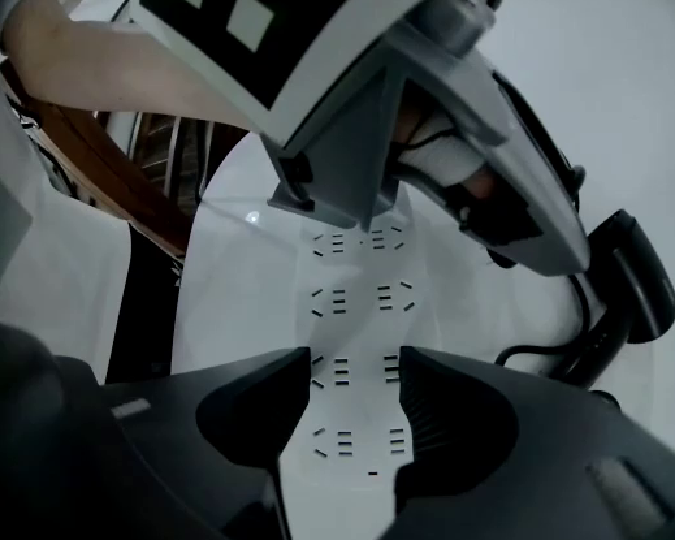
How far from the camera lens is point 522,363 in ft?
0.362

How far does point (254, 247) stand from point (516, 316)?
0.240 m

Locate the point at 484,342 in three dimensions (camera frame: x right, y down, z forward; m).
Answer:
(0.112, 0.059, 0.125)

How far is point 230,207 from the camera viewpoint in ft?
0.648

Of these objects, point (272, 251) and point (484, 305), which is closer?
point (484, 305)

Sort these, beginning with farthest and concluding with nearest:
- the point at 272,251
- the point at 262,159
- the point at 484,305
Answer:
1. the point at 262,159
2. the point at 272,251
3. the point at 484,305

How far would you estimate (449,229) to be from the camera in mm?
163

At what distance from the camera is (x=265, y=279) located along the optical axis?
0.165 metres

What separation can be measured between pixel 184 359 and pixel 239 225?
138 millimetres

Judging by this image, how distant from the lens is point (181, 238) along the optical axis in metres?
0.730

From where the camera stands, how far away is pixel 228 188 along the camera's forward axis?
209mm

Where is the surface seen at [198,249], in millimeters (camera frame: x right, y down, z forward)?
(-145, -19, 182)

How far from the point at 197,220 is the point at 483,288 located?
0.296 m

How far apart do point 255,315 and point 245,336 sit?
0.75 inches

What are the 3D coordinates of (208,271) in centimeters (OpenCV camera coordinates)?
(-12.4, 0.3, 17.4)

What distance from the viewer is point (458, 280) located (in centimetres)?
14.6

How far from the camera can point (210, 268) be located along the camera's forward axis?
174 millimetres

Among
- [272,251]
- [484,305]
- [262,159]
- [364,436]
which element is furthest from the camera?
[262,159]

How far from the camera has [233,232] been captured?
186 millimetres

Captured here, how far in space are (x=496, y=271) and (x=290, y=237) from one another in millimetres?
188

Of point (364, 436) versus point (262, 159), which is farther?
point (262, 159)

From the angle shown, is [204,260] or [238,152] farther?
[238,152]

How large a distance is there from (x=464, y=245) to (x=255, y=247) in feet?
0.632
